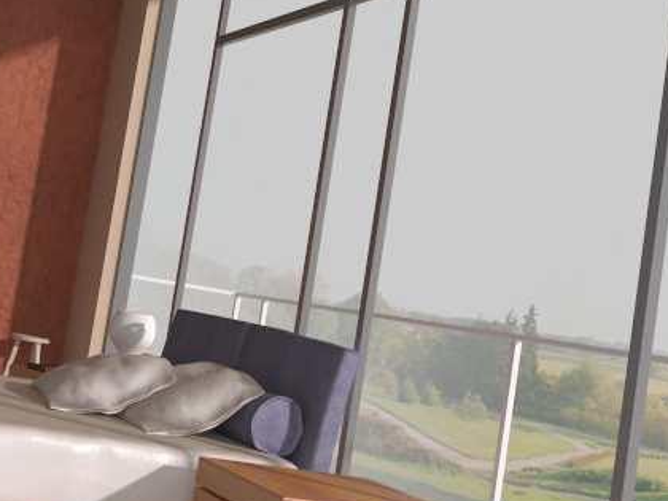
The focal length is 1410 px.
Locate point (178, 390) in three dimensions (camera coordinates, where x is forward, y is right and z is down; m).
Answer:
(4.78, -0.52, 0.47)

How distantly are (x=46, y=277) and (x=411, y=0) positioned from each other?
13.2 ft

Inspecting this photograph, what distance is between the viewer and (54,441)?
4098mm

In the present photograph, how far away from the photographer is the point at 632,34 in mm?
24595

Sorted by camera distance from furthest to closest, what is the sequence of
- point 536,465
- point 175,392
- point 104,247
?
point 536,465 → point 104,247 → point 175,392

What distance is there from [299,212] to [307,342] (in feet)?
68.6

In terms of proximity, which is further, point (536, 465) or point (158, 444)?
point (536, 465)

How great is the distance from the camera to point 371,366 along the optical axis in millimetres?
25193

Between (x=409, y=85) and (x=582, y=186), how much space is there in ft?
11.5

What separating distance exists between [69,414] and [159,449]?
0.55 m

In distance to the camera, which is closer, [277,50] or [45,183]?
[45,183]

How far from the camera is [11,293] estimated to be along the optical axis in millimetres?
8697

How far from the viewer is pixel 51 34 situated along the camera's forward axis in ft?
28.7

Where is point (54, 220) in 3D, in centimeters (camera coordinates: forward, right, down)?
(880, -176, -18)

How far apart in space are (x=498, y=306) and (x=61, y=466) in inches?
825

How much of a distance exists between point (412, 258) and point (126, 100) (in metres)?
16.9

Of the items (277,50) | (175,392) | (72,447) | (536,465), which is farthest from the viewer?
(277,50)

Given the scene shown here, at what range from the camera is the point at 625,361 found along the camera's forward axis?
24.2 metres

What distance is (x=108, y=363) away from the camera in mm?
5018

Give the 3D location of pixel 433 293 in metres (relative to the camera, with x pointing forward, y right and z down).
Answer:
(25.04, 1.70, 0.73)

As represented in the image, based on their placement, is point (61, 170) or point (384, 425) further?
point (384, 425)

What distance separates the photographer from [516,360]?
5900 millimetres

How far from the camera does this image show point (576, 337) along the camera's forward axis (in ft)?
80.1
